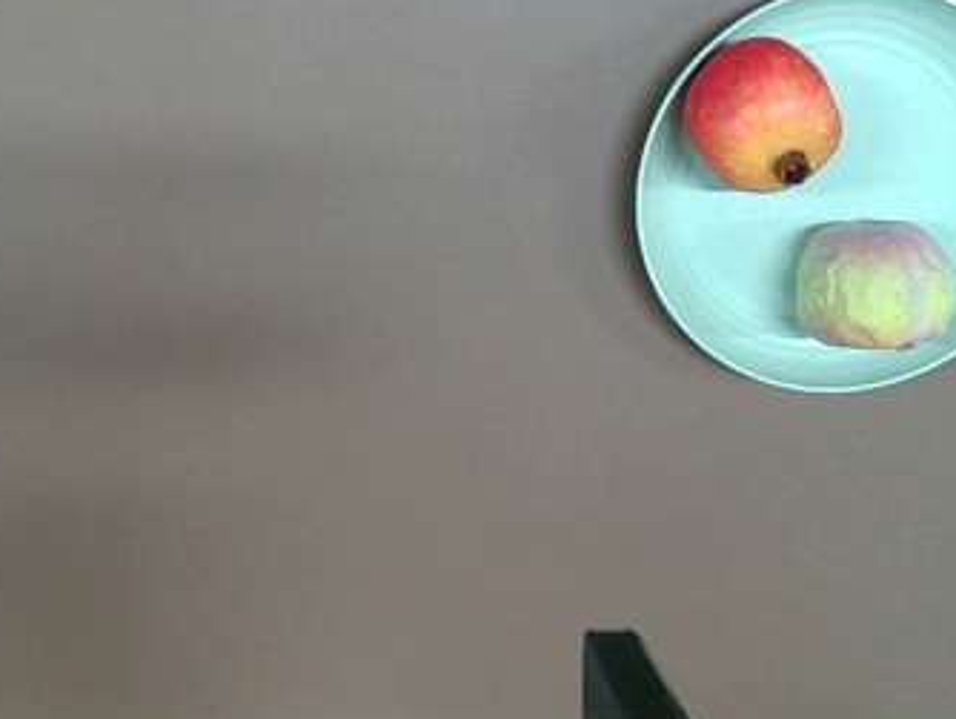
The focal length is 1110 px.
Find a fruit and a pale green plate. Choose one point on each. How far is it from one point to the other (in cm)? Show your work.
Fruit: at (759, 116), depth ≈ 54.8 cm
Pale green plate: at (948, 147), depth ≈ 60.0 cm
Offset across the image ≈ 12.5 cm
Depth offset = 60.0 - 54.8 = 5.2 cm
Straight-line distance = √(offset across the image² + depth offset²) = √(12.5² + 5.2²) = 13.5 cm
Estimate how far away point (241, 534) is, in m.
0.688
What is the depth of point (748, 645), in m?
0.678
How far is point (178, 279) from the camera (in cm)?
65.4
